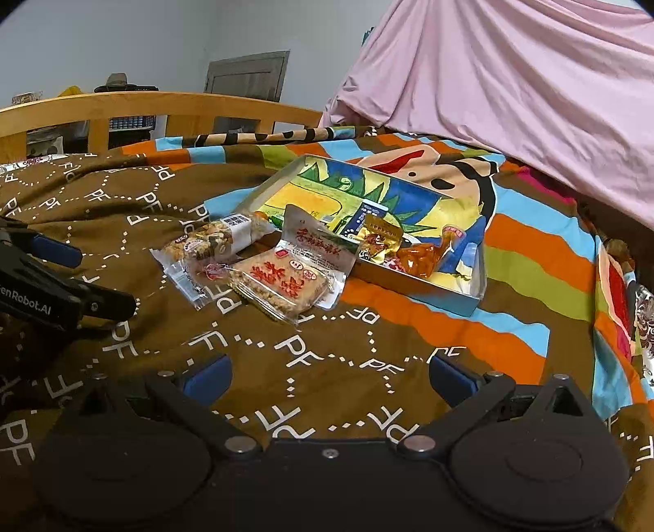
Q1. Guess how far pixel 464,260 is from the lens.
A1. Around 420 mm

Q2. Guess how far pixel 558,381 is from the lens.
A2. Around 74 mm

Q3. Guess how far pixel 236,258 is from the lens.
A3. Around 334 mm

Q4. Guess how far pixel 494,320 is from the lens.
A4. Around 337 mm

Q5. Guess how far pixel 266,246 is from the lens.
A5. Around 387 mm

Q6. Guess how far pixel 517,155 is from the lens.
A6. Around 574 mm

